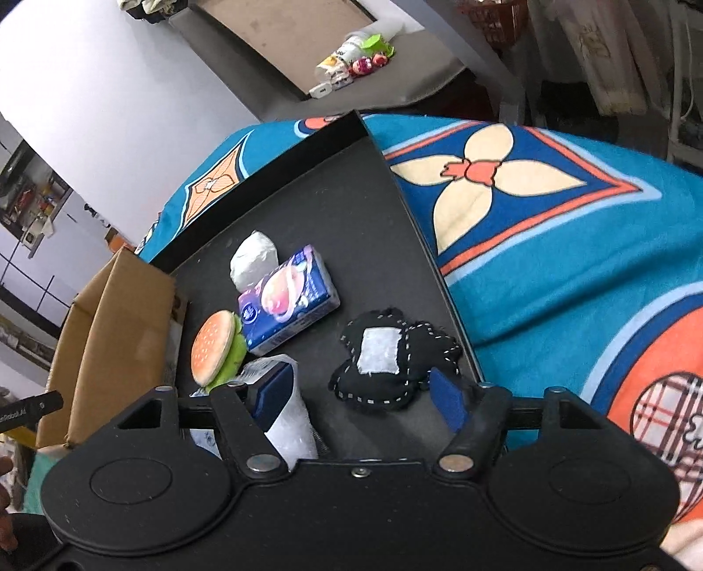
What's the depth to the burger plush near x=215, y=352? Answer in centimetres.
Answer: about 20.8 cm
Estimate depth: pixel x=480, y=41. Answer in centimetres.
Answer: about 34.5 cm
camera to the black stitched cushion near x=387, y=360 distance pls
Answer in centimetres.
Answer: about 16.1 cm
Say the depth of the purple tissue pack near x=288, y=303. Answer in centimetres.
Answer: about 21.1 cm
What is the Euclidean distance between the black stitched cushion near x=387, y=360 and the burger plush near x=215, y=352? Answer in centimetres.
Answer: about 12.3 cm
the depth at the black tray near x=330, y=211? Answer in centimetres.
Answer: about 27.4 cm
